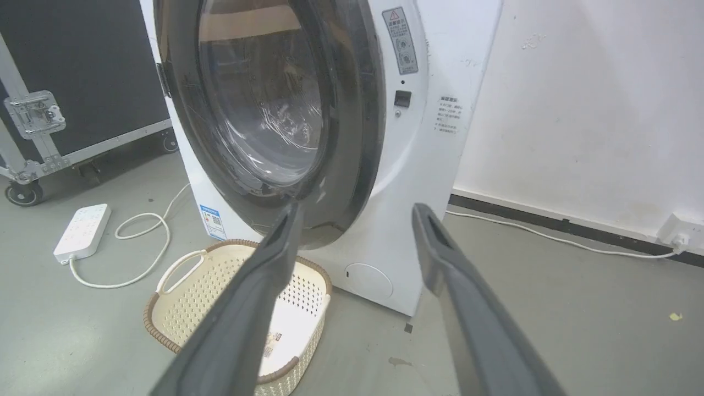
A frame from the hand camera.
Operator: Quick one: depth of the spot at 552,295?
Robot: 691 mm
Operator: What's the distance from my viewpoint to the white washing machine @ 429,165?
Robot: 402 mm
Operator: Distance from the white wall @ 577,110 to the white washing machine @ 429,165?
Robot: 640 mm
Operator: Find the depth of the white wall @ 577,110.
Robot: 726 mm
